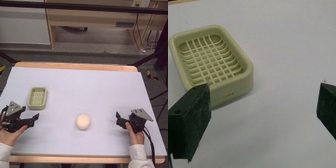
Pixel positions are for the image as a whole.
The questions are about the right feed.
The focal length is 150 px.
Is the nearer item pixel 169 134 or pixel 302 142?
pixel 169 134

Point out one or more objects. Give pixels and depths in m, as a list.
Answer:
- dish (211, 63): 0.206 m

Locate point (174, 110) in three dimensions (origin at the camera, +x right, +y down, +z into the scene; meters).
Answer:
(-0.035, 0.012, 0.067)

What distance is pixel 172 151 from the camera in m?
0.068

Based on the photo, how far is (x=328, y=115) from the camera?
3.48 inches

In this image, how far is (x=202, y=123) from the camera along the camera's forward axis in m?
0.085

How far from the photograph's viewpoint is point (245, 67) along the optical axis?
0.190 metres

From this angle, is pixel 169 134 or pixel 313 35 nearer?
pixel 169 134

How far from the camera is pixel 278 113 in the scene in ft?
0.602

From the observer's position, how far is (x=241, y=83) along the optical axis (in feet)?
0.586

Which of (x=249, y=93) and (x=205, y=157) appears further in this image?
(x=249, y=93)

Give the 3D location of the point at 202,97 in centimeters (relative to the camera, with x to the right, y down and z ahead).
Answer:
(-2.8, 0.8, 8.6)

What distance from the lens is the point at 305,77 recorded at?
0.729 feet

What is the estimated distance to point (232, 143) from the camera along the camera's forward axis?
6.24 inches

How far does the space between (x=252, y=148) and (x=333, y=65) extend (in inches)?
7.17

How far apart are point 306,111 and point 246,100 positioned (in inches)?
2.96

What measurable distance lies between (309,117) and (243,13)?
262 millimetres

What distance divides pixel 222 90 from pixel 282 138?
84mm
